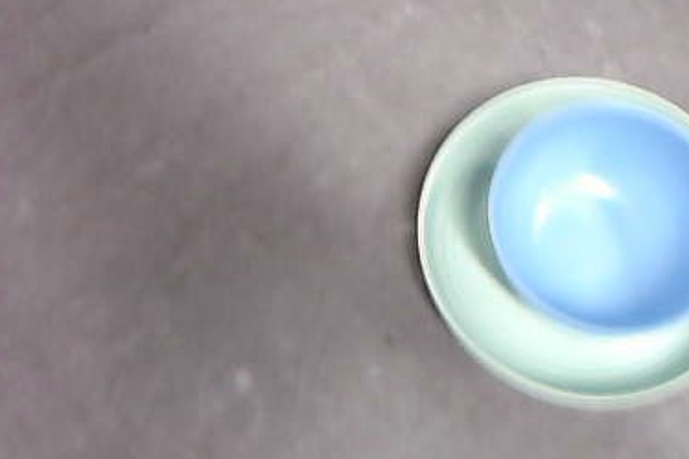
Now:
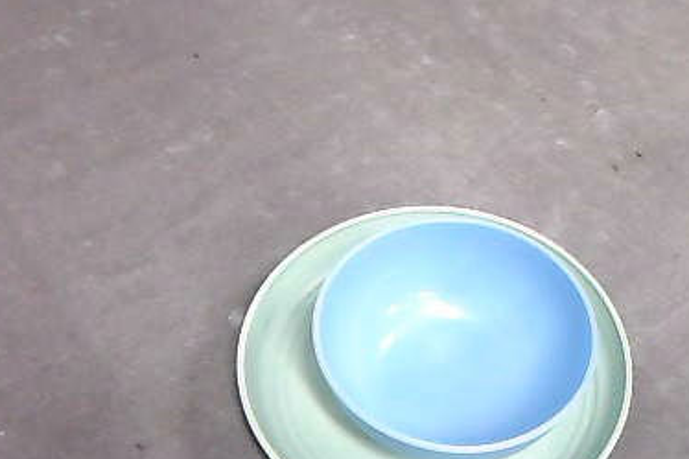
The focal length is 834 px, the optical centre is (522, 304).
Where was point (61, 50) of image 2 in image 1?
[2, 36]
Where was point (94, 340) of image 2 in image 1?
[114, 415]
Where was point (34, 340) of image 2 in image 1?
[55, 420]
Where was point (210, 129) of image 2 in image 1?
[185, 135]
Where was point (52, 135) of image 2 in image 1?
[18, 160]
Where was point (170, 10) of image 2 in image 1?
out of view
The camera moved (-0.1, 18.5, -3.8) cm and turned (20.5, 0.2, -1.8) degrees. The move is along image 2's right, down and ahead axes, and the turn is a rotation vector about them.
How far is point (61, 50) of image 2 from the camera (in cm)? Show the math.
In image 1: (2, 36)
Lens distortion: small
Corrected for the turn = (2, 36) rotated by (-20.5, -0.2, 1.8) degrees = (28, 328)
Disparity in y = 328 - 50 = 278 px
Pixels from centre = 328 - 304 = 24 px
Depth = (focal length * move down - pixels from centre * move ahead) / disparity = (834 * 18.5 - 24 * (-3.8)) / 278 = (15429 - (-91.2)) / 278 = 15520.2 / 278 = 55.8 cm
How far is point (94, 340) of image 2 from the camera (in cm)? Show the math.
In image 1: (114, 415)
Lens distortion: small
Corrected for the turn = (114, 415) rotated by (-20.5, -0.2, 1.8) degrees = (52, 734)
Disparity in y = 734 - 340 = 394 px
Pixels from centre = 734 - 304 = 430 px
Depth = (focal length * move down - pixels from centre * move ahead) / disparity = (834 * 18.5 - 430 * (-3.8)) / 394 = (15429 - (-1634)) / 394 = 17063 / 394 = 43.3 cm
